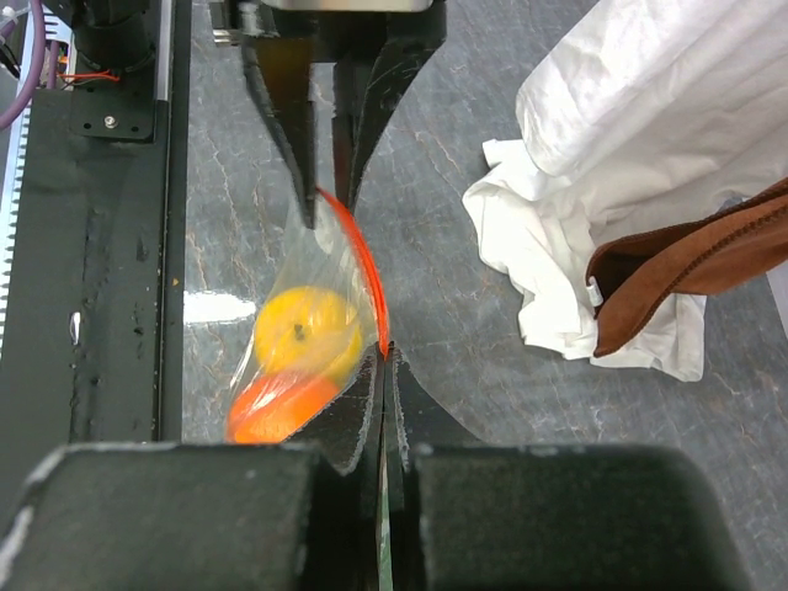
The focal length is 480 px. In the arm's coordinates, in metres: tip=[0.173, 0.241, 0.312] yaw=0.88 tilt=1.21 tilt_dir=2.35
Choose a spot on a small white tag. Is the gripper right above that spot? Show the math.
Small white tag: at (595, 294)
Going straight down, the gripper lands at: (299, 428)
Offset right in the image ~ 0.272 m
Offset up in the image ~ 0.125 m
Image right, in the arm's axes = (cos(yaw), sin(yaw)) = (cos(0.88), sin(0.88)) = (0.637, 0.771)
Image up, in the arm's axes = (-sin(yaw), cos(yaw)) = (-0.771, 0.637)
Move = offset right * image right + offset up * image up = 0.272 * (0.637, 0.771) + 0.125 * (-0.771, 0.637) = (0.077, 0.289) m
Goal = tip + move = (0.173, 0.241) + (0.077, 0.289) = (0.250, 0.530) m
Distance to move = sqrt(0.077**2 + 0.289**2) = 0.299 m
Lined up (within 0.02 m)? 0.299 >= 0.02, so no
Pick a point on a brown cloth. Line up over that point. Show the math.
Brown cloth: at (704, 257)
Going straight down, the gripper lands at: (299, 428)
Offset right in the image ~ 0.245 m
Offset up in the image ~ 0.100 m
Image right, in the arm's axes = (cos(yaw), sin(yaw)) = (cos(0.88), sin(0.88)) = (0.637, 0.771)
Image up, in the arm's axes = (-sin(yaw), cos(yaw)) = (-0.771, 0.637)
Move = offset right * image right + offset up * image up = 0.245 * (0.637, 0.771) + 0.100 * (-0.771, 0.637) = (0.079, 0.253) m
Goal = tip + move = (0.173, 0.241) + (0.079, 0.253) = (0.252, 0.494) m
Distance to move = sqrt(0.079**2 + 0.253**2) = 0.265 m
Lined up before the move (within 0.02 m)? 0.265 >= 0.02, so no
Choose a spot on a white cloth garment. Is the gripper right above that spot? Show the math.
White cloth garment: at (653, 116)
Going straight down, the gripper lands at: (299, 428)
Offset right in the image ~ 0.228 m
Offset up in the image ~ 0.213 m
Image right, in the arm's axes = (cos(yaw), sin(yaw)) = (cos(0.88), sin(0.88)) = (0.637, 0.771)
Image up, in the arm's axes = (-sin(yaw), cos(yaw)) = (-0.771, 0.637)
Move = offset right * image right + offset up * image up = 0.228 * (0.637, 0.771) + 0.213 * (-0.771, 0.637) = (-0.019, 0.311) m
Goal = tip + move = (0.173, 0.241) + (-0.019, 0.311) = (0.154, 0.552) m
Distance to move = sqrt((-0.019)**2 + 0.311**2) = 0.312 m
Lined up (within 0.02 m)? 0.312 >= 0.02, so no
